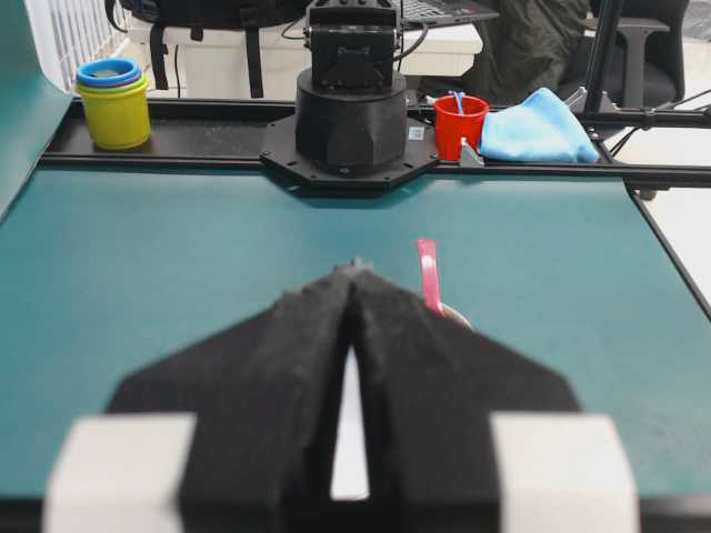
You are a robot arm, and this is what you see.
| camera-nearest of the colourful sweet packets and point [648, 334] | no colourful sweet packets in view |
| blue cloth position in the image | [536, 127] |
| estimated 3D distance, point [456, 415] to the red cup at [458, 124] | 71 centimetres |
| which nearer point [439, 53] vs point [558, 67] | point [439, 53] |
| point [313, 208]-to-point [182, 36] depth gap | 87 centimetres |
